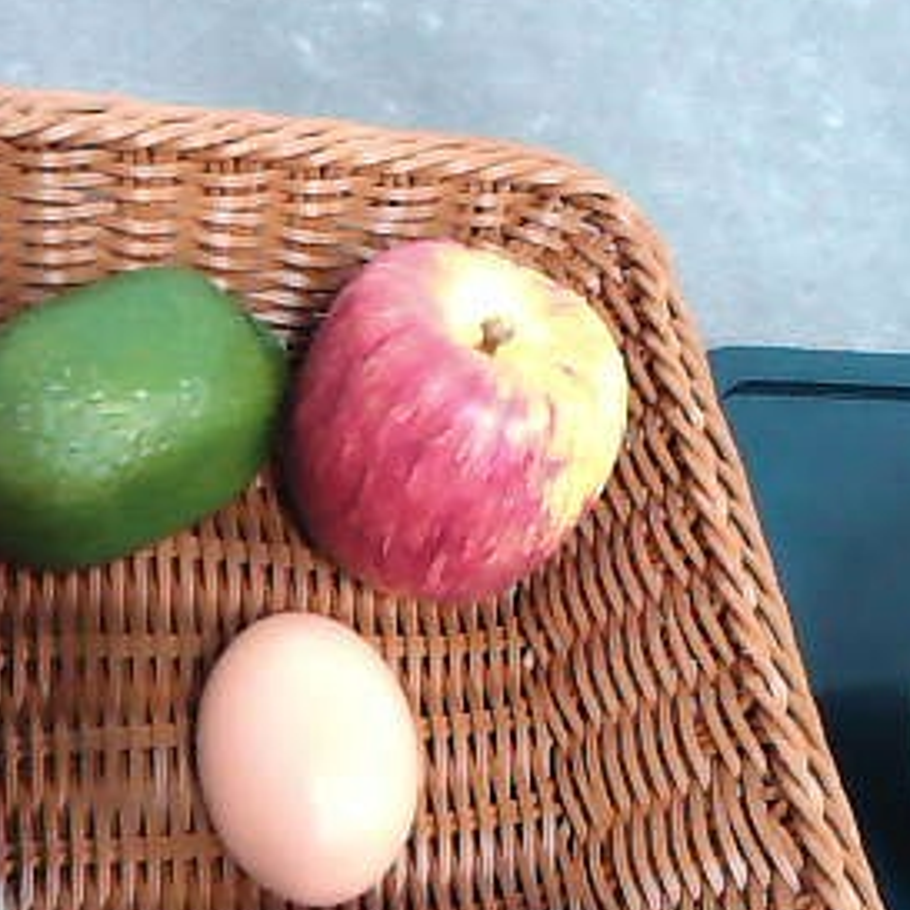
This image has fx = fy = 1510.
Q1. Estimate the true distance between the red-yellow apple located at <461, 398> and the egg located at <305, 718>. Answer in millimetres. Leave out the unit.
A1. 71

Q2. How far should the jaws open to grab the red-yellow apple located at <461, 398>? Answer in millimetres. Leave out the unit.
A2. 68

Q3. Judging by the image, how wide do you think the egg located at <305, 718> is? Answer in millimetres. Leave out the unit.
A3. 44

Q4. How far back from the lens is the egg located at <305, 718>? Answer in millimetres. Leave out the unit.
A4. 296

Q5. Tell me the distance from the viewpoint to the red-yellow apple located at <461, 398>. Answer in millimetres. Leave out the unit.
A5. 300

